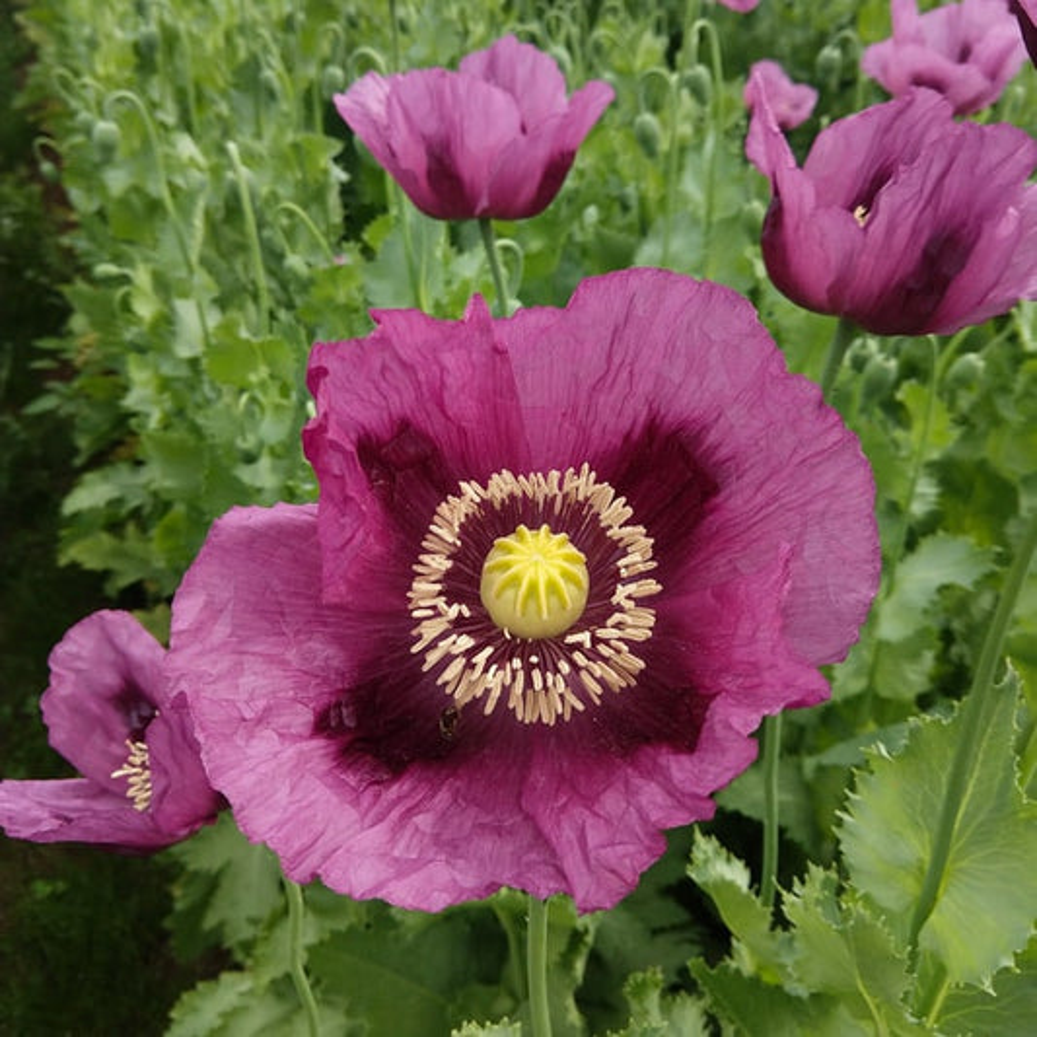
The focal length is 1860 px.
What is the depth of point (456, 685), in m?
0.288
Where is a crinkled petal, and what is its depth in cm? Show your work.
Pixel: (722, 430)
Opposite edges: (524, 310), (874, 586)
Size in pixels = sqrt((874 - 524)**2 + (586 - 310)**2) = 446 px
Physical size ~ 6.6 cm
Depth = focal length * physical size / size in pixels = 1860 * 6.6 / 446 = 27.5 cm
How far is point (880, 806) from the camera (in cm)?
30.5
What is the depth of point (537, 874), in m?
0.252
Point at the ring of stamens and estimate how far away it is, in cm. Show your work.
Pixel: (543, 658)
Opposite edges: (460, 709), (596, 477)
Size in pixels = sqrt((596 - 460)**2 + (709 - 477)**2) = 269 px
Physical size ~ 4.2 cm
Depth = focal length * physical size / size in pixels = 1860 * 4.2 / 269 = 29.0 cm
